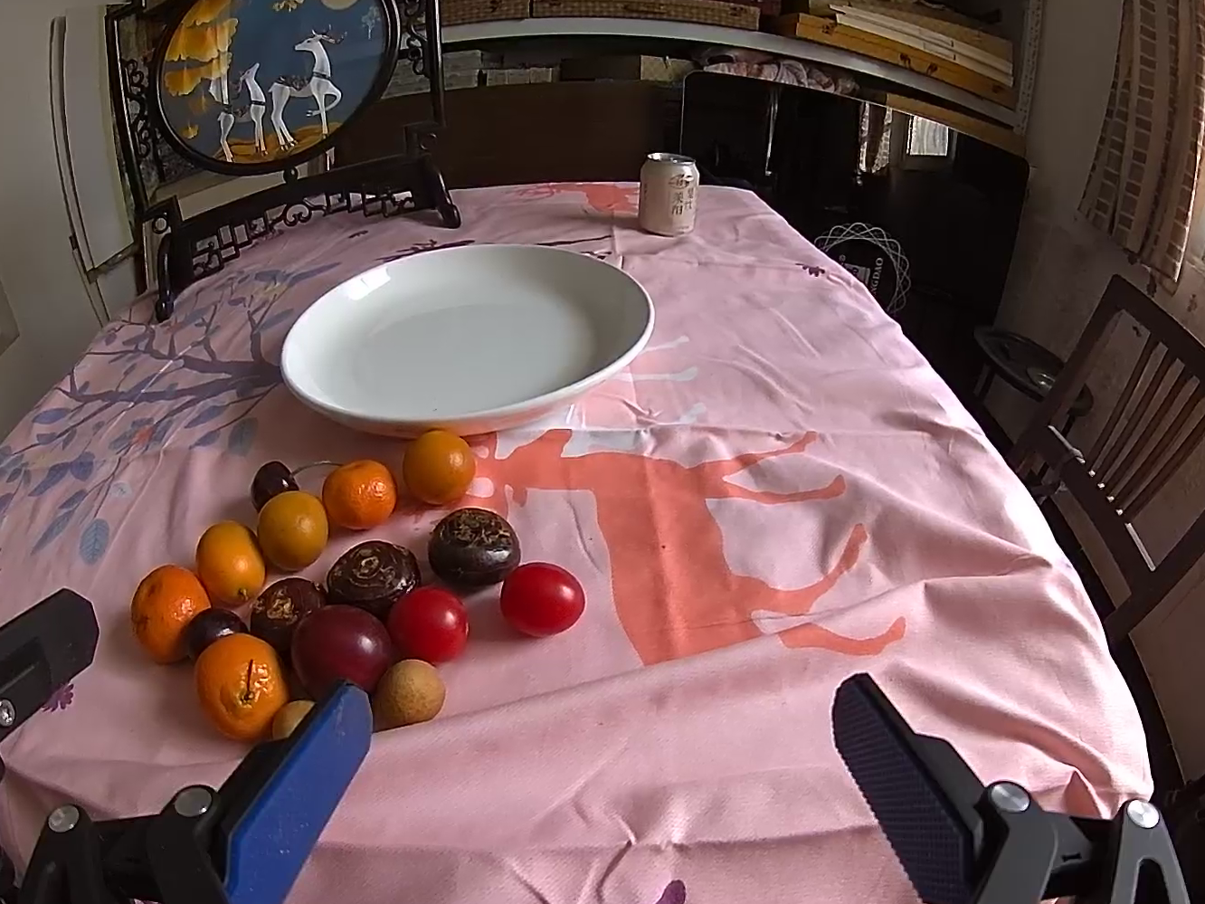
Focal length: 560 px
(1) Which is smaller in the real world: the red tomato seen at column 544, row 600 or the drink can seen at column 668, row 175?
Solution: red tomato
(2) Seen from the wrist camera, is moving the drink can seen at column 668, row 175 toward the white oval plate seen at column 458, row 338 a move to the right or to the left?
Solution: left
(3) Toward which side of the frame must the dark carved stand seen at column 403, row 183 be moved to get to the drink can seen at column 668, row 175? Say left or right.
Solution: right
